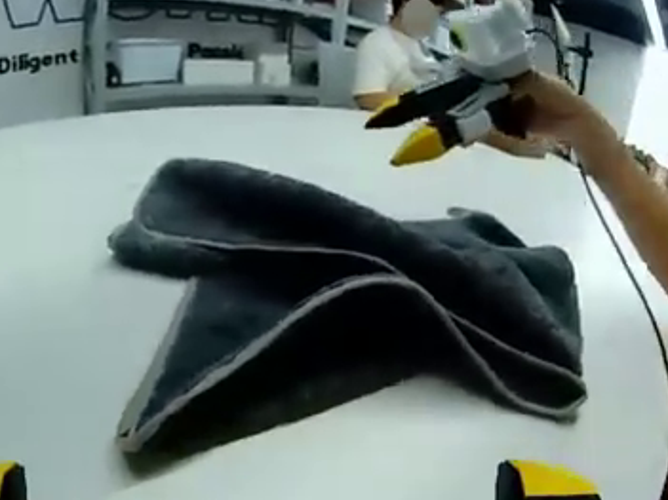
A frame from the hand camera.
Check if pixel 139,442 is closer to camera than the dark grey towel at 347,301. Answer yes or no. Yes.
Checking: how far is pixel 404,109 from my camera right now? Answer in centimeters. Tell me briefly. The distance between the lens and pixel 404,109 is 43.7 centimetres.
Let me know the depth of pixel 166,202. Answer in centimeters. Tell me briefly. Measured from the camera, pixel 166,202 is 31.3 centimetres away.
